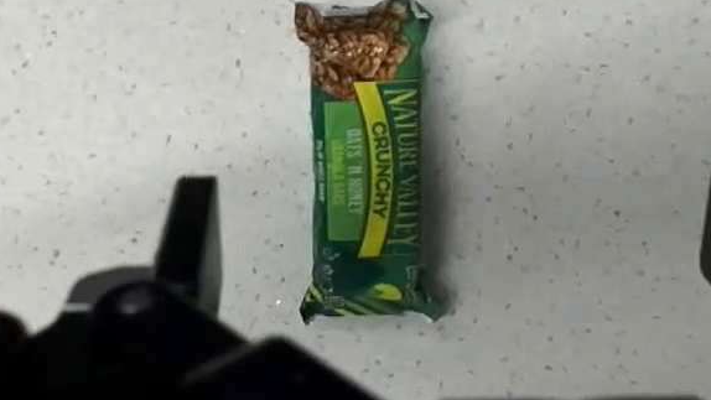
Can you tell how much farther the camera is from the point at [647, 331] than from the point at [414, 144]?
Answer: Approx. 0.054 meters
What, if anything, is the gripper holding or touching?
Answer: The gripper does not appear to be holding or touching anything.
Does the point at [185, 208] or the point at [498, 237] sit farther from the camera?
Answer: The point at [498, 237]
What distance separates the point at [317, 296] from the camera?
Answer: Approx. 0.352 meters
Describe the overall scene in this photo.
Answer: A green Nature Valley Crunchy granola bar wrapper lies on a pale, speckled surface. Dark gripper parts show at the lower left, and another dark part shows at the right edge.
What's the depth to the point at [203, 169]?
Answer: Approx. 0.348 meters
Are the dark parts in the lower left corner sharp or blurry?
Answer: Blurry
